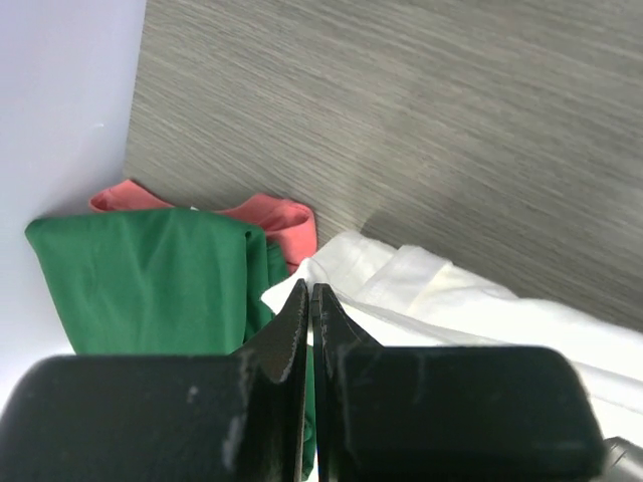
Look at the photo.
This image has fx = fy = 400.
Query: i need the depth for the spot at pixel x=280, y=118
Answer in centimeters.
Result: 27.9 cm.
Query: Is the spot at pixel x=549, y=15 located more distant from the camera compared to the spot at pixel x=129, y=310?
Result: No.
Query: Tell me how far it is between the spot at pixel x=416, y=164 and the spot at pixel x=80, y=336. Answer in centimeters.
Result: 32.9 cm.
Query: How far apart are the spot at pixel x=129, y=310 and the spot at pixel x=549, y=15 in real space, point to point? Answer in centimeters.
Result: 33.3 cm.
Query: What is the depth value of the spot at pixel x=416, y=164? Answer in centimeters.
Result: 24.6 cm.
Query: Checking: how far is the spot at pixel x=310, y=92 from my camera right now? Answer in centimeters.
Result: 26.4 cm.
